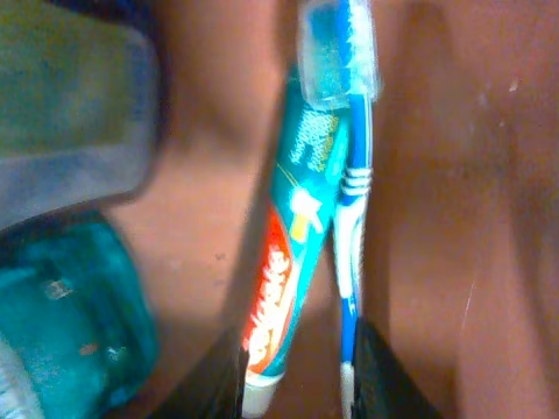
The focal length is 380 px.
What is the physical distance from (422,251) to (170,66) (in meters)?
0.127

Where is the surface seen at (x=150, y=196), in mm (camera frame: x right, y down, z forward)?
(-57, -6, 169)

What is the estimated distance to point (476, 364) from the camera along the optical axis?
0.522 ft

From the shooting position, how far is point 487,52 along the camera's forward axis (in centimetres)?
13.1

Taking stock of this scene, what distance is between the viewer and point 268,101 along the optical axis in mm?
150

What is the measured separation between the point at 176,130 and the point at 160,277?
0.069 meters

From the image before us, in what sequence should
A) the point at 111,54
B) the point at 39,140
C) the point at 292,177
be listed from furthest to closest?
the point at 292,177
the point at 111,54
the point at 39,140

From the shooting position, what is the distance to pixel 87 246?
0.521 ft

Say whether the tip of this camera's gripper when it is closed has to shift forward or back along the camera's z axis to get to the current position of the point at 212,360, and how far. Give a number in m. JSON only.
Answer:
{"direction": "back", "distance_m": 0.019}

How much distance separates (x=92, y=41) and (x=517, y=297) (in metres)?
0.176

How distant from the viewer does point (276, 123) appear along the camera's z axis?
5.95 inches

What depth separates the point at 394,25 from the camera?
134 millimetres

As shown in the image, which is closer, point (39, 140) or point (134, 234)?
point (39, 140)

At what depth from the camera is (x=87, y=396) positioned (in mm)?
139

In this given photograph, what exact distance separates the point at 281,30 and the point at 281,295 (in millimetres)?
100

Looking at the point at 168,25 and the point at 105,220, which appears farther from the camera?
the point at 105,220

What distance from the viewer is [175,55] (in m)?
0.152

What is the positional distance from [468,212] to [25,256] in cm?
16.9

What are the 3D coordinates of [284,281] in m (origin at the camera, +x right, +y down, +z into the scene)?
(0.002, 0.027, 0.143)

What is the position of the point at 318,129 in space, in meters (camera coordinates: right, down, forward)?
(0.014, -0.028, 0.133)

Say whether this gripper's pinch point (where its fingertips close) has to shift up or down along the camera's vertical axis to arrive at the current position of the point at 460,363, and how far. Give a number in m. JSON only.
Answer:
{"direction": "down", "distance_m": 0.031}

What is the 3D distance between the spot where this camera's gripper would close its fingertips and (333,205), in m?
0.061

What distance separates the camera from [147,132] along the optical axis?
14.3 cm

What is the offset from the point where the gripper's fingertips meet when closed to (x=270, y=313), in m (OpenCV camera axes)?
(-0.004, 0.006, 0.051)

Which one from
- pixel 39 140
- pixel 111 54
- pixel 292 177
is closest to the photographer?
pixel 39 140

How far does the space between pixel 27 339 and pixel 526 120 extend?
185 mm
